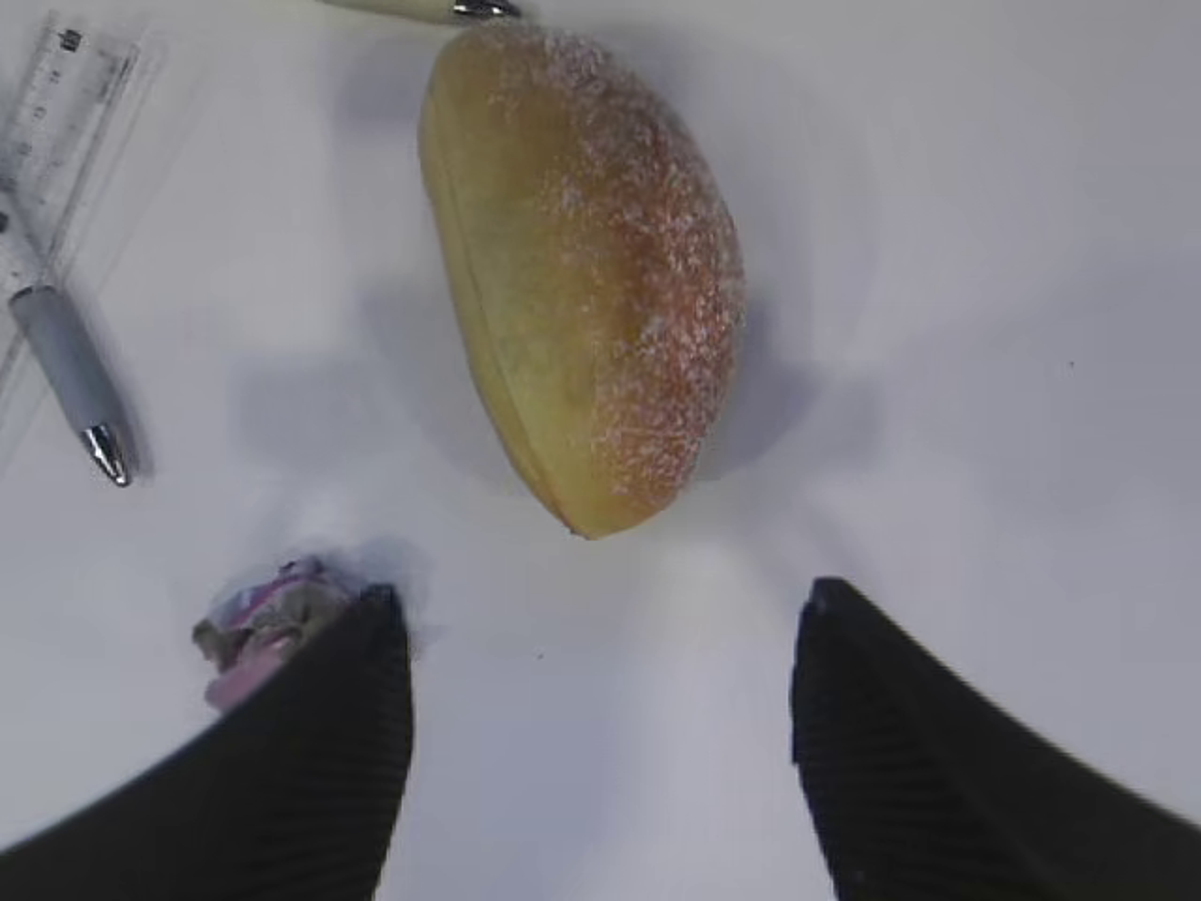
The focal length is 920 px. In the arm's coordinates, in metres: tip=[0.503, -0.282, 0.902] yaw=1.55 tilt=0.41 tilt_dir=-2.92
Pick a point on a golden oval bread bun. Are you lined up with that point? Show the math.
Golden oval bread bun: pixel (582, 263)
Where the gripper would land: (622, 528)
Gap right in the image ~ -0.006 m
Gap up in the image ~ 0.052 m
Image right, in the arm's axes = (cos(yaw), sin(yaw)) = (cos(1.55), sin(1.55)) = (0.021, 1.000)
Image up, in the arm's axes = (-sin(yaw), cos(yaw)) = (-1.000, 0.021)
Move = gap right * image right + gap up * image up = -0.006 * (0.021, 1.000) + 0.052 * (-1.000, 0.021) = (-0.052, -0.005) m
Goal = tip + move = (0.503, -0.282) + (-0.052, -0.005) = (0.451, -0.287) m
Length of the move = sqrt((-0.052)**2 + (-0.005)**2) = 0.052 m
Lined up (within 0.02 m)? 0.052 >= 0.02, so no
